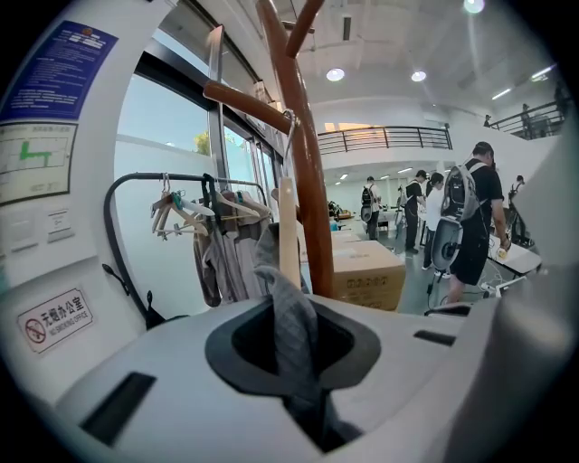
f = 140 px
<question>Now find how far the rack pole near (309,190) is from the spot at (313,158).
A: 0.36 metres B: 0.03 metres C: 0.07 metres D: 0.16 metres</question>
<answer>B</answer>
<question>Now find how far the spot at (260,133) is from the spot at (336,195).
A: 2.03 metres B: 4.35 metres</question>
<answer>B</answer>
<question>Now find how far the spot at (400,157) is from the spot at (384,172).
A: 0.89 metres B: 0.54 metres C: 1.48 metres</question>
<answer>A</answer>
<question>Now find how far the spot at (243,134) is from the spot at (411,219).
A: 4.13 metres B: 2.00 metres</question>
<answer>A</answer>
<question>Estimate depth: the spot at (260,133).
A: 1.90 metres B: 8.67 metres C: 4.05 metres</question>
<answer>A</answer>
<question>Would you say the rack pole near (309,190) or the spot at (384,172) is farther from the camera?
A: the rack pole near (309,190) B: the spot at (384,172)</question>
<answer>B</answer>
